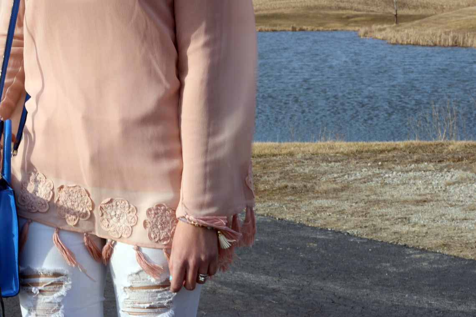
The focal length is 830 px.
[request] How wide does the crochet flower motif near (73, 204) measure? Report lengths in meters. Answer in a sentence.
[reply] From the image, the width of the crochet flower motif near (73, 204) is estimated at 0.07 m.
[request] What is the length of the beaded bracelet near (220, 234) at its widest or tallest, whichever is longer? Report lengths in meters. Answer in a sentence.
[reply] The estimate for the length of the beaded bracelet near (220, 234) is 0.11 m.
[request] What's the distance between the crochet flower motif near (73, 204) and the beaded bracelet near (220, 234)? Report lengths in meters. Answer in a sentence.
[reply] The Euclidean distance from the crochet flower motif near (73, 204) to the beaded bracelet near (220, 234) measures 0.30 m.
